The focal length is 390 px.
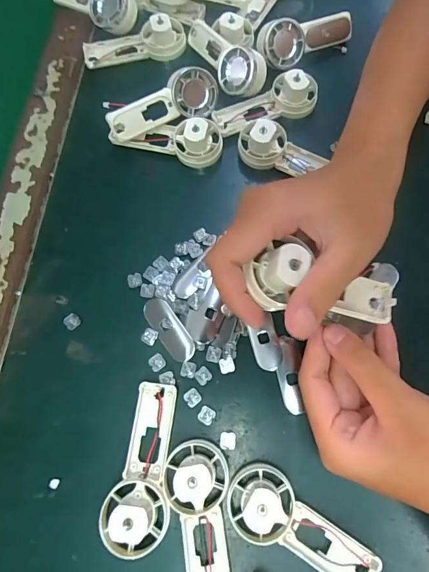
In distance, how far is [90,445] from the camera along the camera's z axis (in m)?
0.275

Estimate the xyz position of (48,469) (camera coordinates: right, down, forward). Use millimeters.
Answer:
(-106, 116, 272)

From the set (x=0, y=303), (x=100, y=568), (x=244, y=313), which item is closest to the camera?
(x=244, y=313)

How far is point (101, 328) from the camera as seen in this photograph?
292mm

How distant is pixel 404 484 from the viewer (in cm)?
19.9

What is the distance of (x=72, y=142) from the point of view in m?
0.335

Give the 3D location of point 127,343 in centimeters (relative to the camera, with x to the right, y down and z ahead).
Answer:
(-6.1, 3.9, 28.7)

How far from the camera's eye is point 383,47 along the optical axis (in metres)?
0.282

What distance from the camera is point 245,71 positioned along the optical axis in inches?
12.22

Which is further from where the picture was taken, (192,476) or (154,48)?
(154,48)

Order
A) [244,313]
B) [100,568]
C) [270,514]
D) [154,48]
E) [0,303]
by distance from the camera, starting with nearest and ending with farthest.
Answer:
1. [244,313]
2. [270,514]
3. [100,568]
4. [0,303]
5. [154,48]

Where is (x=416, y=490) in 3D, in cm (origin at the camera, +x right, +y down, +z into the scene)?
(9.9, 9.9, 19.7)

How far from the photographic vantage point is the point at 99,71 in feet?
1.132

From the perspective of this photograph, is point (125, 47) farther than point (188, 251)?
Yes

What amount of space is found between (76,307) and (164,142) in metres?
0.149

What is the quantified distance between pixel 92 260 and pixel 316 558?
242 mm

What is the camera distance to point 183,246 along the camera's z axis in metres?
0.301

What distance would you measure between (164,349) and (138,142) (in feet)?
0.558

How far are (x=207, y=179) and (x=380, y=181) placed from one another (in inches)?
5.82

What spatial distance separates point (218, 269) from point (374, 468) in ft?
0.416

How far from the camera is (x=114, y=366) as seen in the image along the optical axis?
0.285m

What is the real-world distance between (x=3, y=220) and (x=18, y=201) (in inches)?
0.73

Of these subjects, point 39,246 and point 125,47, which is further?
point 125,47
